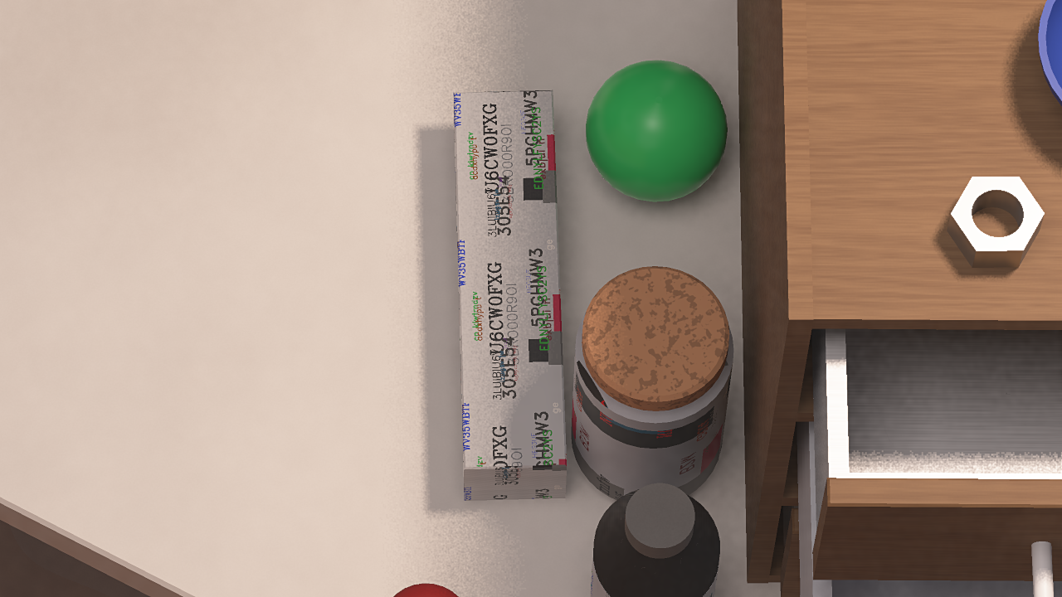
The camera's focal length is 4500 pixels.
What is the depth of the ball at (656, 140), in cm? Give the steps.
Physical size ~ 6.6 cm
Opposite edges: (656, 60), (656, 201)
Apparent size = 201 - 60 = 141 px
Distance = focal length * physical size / apparent size = 4500 * 6.6 / 141 = 210.6 cm
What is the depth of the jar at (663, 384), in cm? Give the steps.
Physical size ~ 6.9 cm
Opposite edges: (573, 380), (728, 387)
Apparent size = sqrt((728 - 573)**2 + (387 - 380)**2) = 155 px
Distance = focal length * physical size / apparent size = 4500 * 6.9 / 155 = 200.3 cm
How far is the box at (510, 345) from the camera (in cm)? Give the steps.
Physical size ~ 19.4 cm
Opposite edges: (504, 91), (515, 499)
Apparent size = sqrt((515 - 504)**2 + (499 - 91)**2) = 408 px
Distance = focal length * physical size / apparent size = 4500 * 19.4 / 408 = 214.0 cm
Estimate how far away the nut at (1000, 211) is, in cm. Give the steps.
Physical size ~ 4.0 cm
Opposite edges: (970, 264), (1020, 178)
Apparent size = sqrt((1020 - 970)**2 + (264 - 178)**2) = 99 px
Distance = focal length * physical size / apparent size = 4500 * 4.0 / 99 = 181.8 cm
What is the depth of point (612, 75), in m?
2.108
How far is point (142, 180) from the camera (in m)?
2.137
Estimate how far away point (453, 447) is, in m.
2.085
